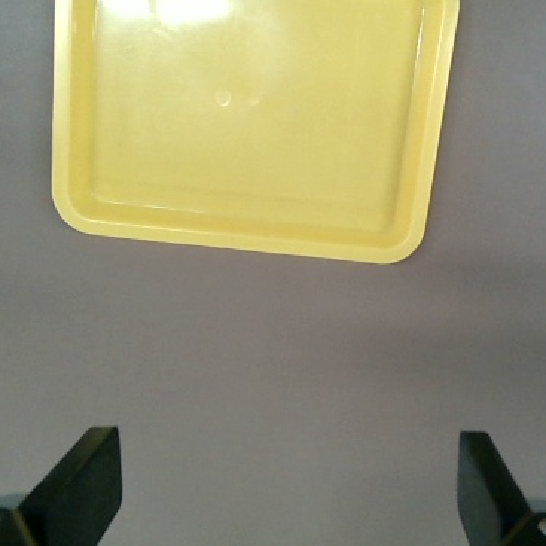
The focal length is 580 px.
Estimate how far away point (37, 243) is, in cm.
53.7
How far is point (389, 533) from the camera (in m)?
0.62
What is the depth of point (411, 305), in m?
0.57
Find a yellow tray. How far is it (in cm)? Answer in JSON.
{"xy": [250, 82], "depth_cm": 51.7}
